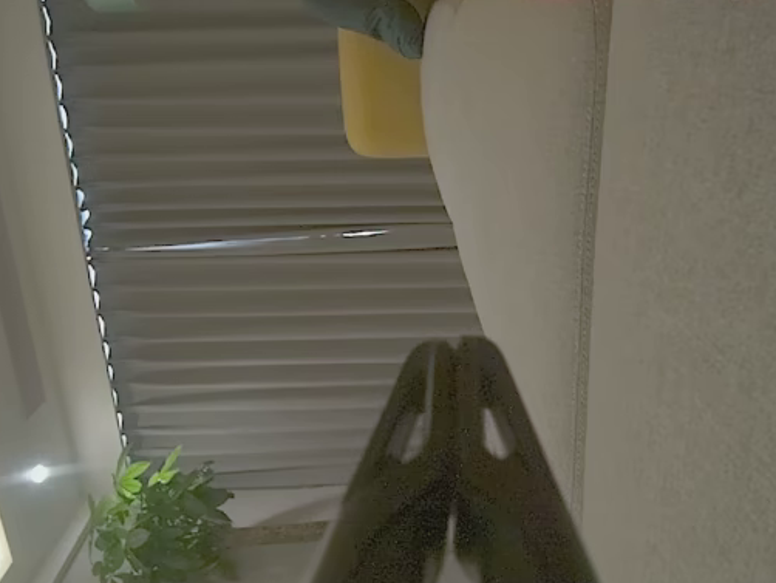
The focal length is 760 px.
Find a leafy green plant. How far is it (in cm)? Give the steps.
Location: (161, 525)
Endpoints: (113, 479), (201, 581)
Apparent span = sqrt((201 - 113)^2 + (581 - 479)^2) = 135 px
True span ≈ 65.0 cm
Depth = focal length * true span / apparent span = 760 * 65.0 / 135 = 365.9 cm
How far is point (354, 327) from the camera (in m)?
4.176
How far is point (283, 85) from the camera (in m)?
3.689
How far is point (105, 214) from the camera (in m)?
3.860
